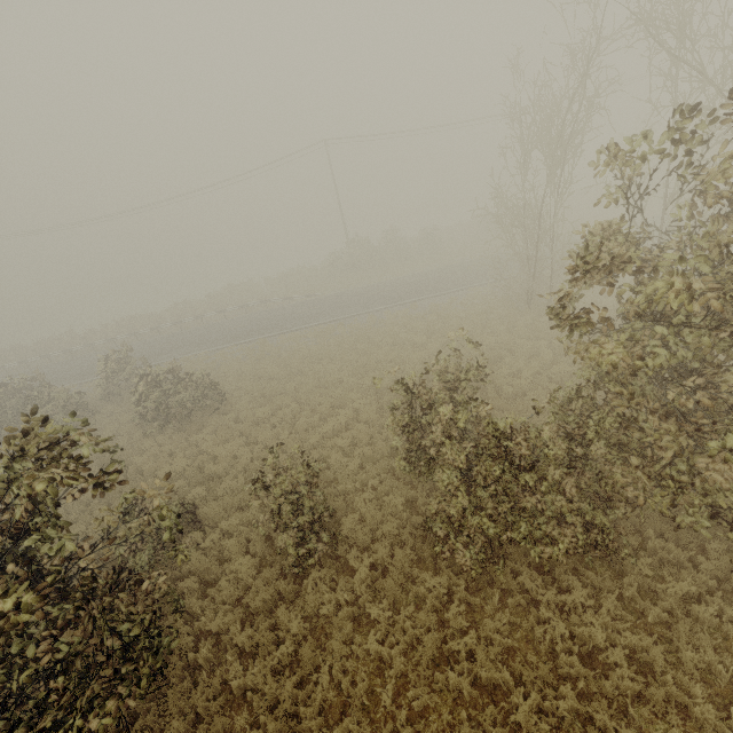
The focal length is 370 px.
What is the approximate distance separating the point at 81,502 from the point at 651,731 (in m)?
16.9

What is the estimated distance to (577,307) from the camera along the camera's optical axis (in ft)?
62.5

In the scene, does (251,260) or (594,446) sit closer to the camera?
(594,446)

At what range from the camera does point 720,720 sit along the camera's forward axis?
5.54m

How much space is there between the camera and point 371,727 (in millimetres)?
6363

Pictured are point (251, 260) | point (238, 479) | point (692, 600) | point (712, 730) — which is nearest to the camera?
point (712, 730)

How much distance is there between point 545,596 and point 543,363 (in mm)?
9681

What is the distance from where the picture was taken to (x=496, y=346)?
16891mm

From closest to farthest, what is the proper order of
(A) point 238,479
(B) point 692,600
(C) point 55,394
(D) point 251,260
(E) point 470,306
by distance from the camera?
(B) point 692,600 < (A) point 238,479 < (C) point 55,394 < (E) point 470,306 < (D) point 251,260

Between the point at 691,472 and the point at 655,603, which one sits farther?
the point at 655,603

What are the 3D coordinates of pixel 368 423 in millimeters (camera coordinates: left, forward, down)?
(-67, 14195, 2196)

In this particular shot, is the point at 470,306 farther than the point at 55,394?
Yes

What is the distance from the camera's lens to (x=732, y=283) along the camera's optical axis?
177 inches

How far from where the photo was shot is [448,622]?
7.55m

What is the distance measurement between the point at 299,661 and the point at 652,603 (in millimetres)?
7063

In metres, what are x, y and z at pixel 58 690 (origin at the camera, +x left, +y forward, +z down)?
(4.17, 4.97, 4.39)

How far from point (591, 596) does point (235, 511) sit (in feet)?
31.6

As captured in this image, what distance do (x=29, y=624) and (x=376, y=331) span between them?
59.8 ft

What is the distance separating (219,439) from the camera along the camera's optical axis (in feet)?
49.0

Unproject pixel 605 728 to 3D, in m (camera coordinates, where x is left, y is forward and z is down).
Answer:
(-3.61, 5.54, 5.47)
